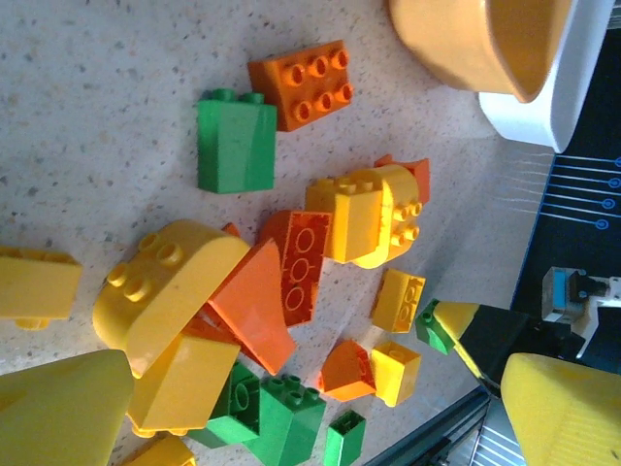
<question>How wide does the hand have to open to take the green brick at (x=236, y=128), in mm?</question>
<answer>34 mm</answer>
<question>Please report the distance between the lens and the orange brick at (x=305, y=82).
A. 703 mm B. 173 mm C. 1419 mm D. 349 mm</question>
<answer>B.</answer>
